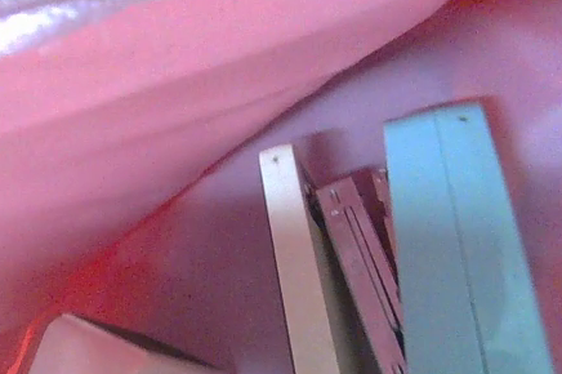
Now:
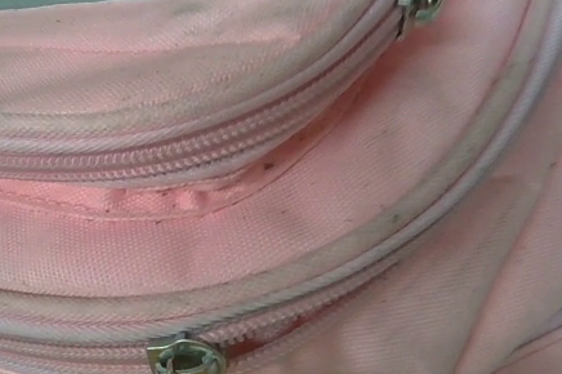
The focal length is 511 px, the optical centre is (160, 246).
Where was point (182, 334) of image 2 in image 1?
out of view
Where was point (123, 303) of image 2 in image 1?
out of view
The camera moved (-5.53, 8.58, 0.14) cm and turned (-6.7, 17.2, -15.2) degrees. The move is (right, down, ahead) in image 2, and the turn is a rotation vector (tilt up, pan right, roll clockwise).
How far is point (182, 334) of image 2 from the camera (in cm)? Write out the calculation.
In image 1: out of view, so can't triangulate
Depth by eye: about 9.4 cm
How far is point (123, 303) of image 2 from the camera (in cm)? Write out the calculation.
In image 1: out of view, so can't triangulate
Depth by eye: about 9.7 cm
